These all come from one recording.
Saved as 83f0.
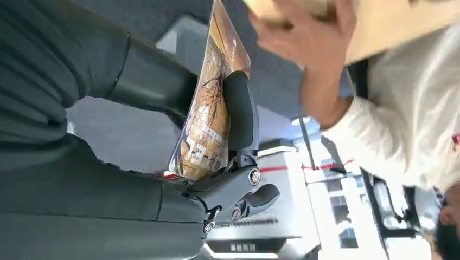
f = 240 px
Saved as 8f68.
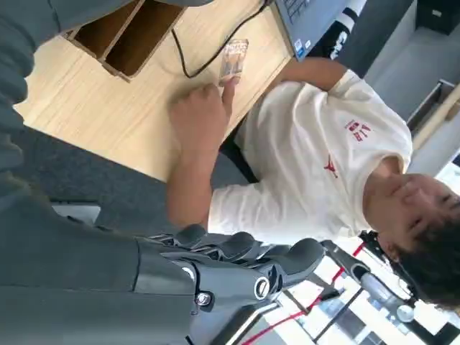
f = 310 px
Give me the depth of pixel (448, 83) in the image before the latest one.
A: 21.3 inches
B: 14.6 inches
A
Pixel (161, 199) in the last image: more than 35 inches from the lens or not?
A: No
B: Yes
B
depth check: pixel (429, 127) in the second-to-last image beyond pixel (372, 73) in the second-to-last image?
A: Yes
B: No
B
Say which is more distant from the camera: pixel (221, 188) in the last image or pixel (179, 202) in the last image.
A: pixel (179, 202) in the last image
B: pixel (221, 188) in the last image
B
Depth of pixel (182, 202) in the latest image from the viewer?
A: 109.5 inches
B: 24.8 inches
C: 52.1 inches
B
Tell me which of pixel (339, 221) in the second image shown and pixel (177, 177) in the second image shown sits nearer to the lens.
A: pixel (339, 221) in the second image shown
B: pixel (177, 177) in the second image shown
B
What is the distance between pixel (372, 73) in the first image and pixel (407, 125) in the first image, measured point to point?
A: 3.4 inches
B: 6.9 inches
B
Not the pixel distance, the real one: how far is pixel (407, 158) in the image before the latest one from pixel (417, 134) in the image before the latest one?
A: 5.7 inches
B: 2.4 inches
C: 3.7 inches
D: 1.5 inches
B
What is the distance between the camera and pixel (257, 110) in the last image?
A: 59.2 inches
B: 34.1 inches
B
